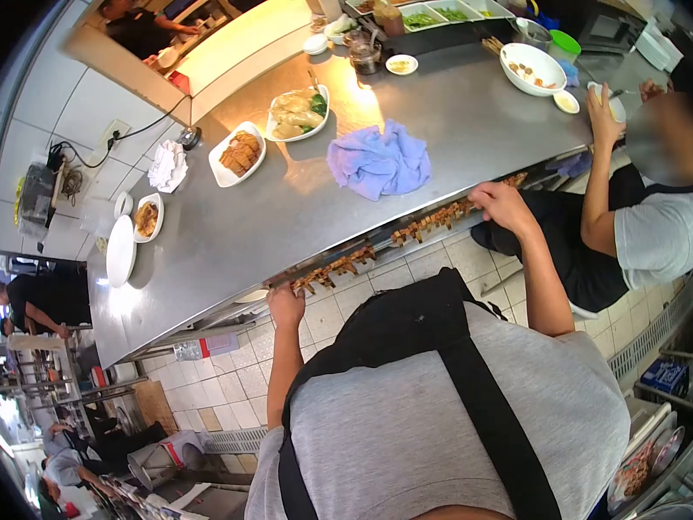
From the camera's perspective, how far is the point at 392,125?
49.3cm

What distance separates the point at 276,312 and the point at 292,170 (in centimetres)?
31.1

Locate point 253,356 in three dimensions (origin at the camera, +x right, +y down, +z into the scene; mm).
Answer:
(-580, 582, 1492)

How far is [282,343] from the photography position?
19.44 inches

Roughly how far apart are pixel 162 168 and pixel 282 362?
0.644 metres

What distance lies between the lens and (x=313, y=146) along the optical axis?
0.555 meters

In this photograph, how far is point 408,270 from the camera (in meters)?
1.262

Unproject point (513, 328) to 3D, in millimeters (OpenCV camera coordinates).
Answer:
(155, 63, 206)

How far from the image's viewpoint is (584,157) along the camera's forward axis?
20.39 inches

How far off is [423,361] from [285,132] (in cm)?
52.4

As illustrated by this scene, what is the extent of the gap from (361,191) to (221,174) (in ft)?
1.122

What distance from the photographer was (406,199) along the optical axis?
1.581 ft

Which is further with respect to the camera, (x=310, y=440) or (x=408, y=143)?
(x=408, y=143)

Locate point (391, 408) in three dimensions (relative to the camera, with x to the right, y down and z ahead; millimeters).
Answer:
(36, 122, 192)

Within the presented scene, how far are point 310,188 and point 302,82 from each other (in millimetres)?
339

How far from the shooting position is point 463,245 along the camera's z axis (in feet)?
3.941

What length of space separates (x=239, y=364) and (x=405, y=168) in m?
1.540

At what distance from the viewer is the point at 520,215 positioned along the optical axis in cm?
33.6

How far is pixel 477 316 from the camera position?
0.228m
